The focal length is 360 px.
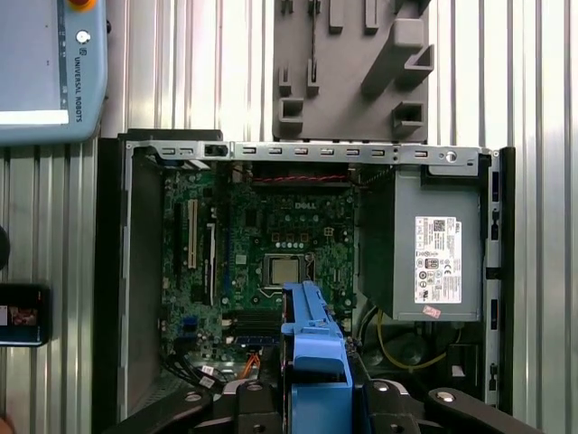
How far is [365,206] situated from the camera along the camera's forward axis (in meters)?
0.439

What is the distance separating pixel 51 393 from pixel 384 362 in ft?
1.435

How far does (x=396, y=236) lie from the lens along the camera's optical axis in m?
0.319

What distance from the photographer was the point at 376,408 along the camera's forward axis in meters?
0.099

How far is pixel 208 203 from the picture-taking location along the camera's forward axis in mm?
453

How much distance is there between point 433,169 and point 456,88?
241 millimetres

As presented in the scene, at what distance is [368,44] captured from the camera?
46.8cm

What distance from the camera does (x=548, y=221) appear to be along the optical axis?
1.575ft

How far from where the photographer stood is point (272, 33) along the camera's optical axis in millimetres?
475

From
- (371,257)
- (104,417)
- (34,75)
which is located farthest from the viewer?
(34,75)

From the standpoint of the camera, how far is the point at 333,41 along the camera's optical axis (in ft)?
1.531

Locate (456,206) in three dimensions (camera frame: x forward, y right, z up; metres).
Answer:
(0.319, 0.150, 0.013)

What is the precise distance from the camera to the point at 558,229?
1.576 ft

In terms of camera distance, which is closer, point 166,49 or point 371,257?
point 371,257

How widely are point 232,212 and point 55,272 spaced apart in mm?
249

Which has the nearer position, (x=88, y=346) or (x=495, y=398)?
(x=495, y=398)

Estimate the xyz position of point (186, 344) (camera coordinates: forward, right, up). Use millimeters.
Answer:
(443, -128, -154)

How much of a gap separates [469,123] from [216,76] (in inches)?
13.60

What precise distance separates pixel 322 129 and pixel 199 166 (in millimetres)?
166

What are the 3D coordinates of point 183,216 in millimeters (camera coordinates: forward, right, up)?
(451, -133, 6)

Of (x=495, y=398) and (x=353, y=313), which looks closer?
(x=495, y=398)

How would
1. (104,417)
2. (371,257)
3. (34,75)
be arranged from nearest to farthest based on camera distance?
(104,417), (371,257), (34,75)

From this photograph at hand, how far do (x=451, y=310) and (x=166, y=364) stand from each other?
313mm
